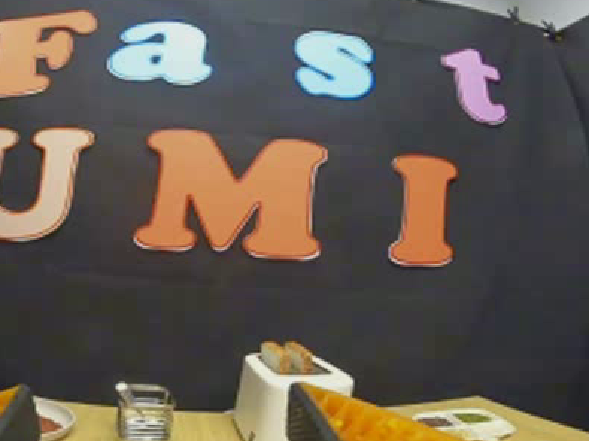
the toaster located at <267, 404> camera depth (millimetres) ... 687
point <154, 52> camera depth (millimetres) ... 1047
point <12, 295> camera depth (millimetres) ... 900
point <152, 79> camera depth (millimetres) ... 1034
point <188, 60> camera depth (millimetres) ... 1062
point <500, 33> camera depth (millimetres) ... 1277
